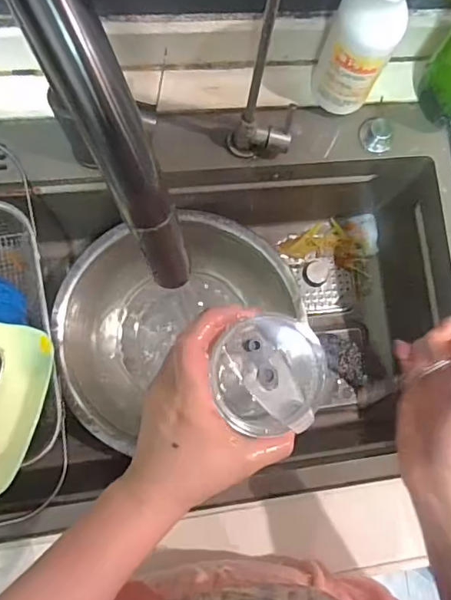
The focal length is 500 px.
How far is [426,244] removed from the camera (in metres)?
0.652

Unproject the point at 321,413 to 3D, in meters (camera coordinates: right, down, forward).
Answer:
(0.153, 0.179, 0.773)

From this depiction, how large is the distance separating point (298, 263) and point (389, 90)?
290 mm

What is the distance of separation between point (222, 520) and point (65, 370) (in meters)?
0.287

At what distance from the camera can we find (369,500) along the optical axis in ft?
1.832

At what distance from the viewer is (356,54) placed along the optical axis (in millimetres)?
499

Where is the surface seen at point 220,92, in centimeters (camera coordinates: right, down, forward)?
(-0.4, -25.0, 60.7)

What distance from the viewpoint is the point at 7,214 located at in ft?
1.946

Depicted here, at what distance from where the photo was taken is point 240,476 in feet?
1.138

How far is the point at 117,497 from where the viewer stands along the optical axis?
0.342 metres

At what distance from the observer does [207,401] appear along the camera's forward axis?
0.330 metres

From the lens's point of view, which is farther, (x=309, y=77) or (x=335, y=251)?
(x=335, y=251)

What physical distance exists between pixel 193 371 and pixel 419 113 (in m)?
0.497

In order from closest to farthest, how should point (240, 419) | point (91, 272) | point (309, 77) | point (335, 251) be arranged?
1. point (240, 419)
2. point (309, 77)
3. point (91, 272)
4. point (335, 251)

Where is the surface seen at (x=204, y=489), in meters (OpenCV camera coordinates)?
(-0.014, 0.131, 0.343)

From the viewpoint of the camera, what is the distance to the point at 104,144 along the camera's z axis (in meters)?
0.229

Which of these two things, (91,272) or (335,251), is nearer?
(91,272)

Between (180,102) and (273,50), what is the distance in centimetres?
12.8

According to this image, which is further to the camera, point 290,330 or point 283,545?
point 283,545

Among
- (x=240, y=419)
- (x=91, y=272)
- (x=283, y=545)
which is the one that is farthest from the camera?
(x=91, y=272)

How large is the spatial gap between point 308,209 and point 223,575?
21.41 inches

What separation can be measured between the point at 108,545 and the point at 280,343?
0.577 ft

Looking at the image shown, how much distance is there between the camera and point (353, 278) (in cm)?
81.1
